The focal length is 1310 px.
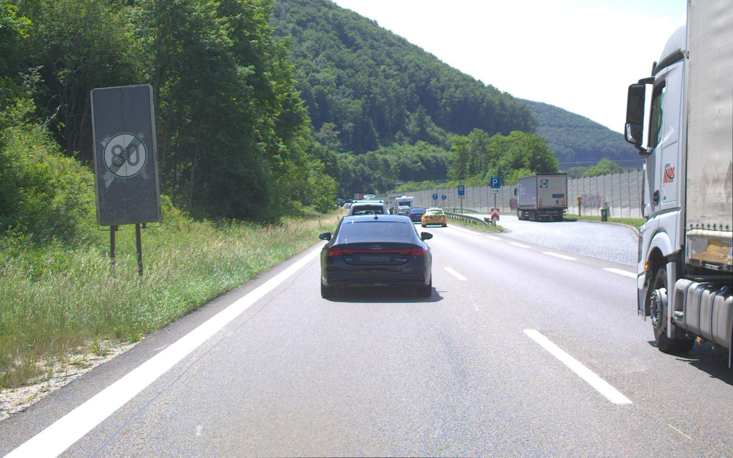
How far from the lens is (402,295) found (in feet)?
74.7

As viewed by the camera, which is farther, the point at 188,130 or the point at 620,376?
the point at 188,130

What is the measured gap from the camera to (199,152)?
6638 centimetres

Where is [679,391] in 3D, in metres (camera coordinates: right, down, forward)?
(2.69, 1.41, 11.13)

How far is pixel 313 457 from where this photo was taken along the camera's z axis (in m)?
7.98

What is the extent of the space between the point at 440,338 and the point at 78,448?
7427 mm

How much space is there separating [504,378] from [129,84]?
62.3 m

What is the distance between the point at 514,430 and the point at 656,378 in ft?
11.3

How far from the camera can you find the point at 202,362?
1285 centimetres

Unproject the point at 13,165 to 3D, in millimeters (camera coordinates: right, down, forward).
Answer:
(-7745, -1290, 28881)

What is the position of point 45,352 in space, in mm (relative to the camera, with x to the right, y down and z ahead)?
(-3382, 1349, 13892)

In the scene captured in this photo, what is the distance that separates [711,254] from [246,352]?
192 inches

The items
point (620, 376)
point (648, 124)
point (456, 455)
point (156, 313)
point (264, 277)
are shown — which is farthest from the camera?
point (264, 277)

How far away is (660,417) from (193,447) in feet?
11.8

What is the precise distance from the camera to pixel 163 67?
2690 inches

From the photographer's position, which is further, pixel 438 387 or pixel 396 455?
pixel 438 387

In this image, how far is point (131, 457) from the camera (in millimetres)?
7996

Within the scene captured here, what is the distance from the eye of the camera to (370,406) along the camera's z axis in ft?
32.9

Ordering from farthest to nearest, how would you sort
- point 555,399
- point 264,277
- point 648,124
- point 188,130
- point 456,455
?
point 188,130, point 264,277, point 648,124, point 555,399, point 456,455

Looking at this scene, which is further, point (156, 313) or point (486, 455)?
point (156, 313)

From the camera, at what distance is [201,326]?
1656 cm

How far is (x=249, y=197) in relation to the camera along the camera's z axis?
65.4 meters

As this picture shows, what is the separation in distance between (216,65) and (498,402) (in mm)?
56321
